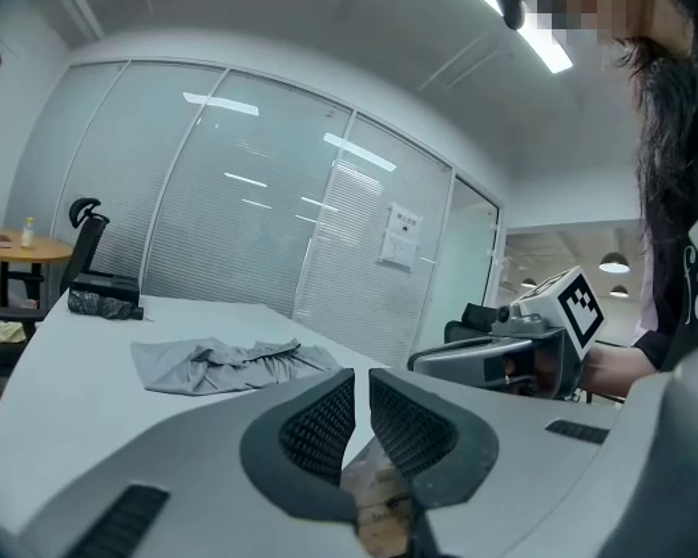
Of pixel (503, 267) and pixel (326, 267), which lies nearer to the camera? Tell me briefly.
I'd say pixel (326, 267).

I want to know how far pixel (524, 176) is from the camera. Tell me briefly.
That's 1.88 metres.

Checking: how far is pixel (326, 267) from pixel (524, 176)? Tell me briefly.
Approximately 2.75 metres.

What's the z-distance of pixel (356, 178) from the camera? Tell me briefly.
The camera is 1.40 metres from pixel (356, 178).

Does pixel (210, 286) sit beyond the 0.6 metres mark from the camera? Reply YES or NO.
YES

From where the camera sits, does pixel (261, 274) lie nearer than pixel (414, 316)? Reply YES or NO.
YES

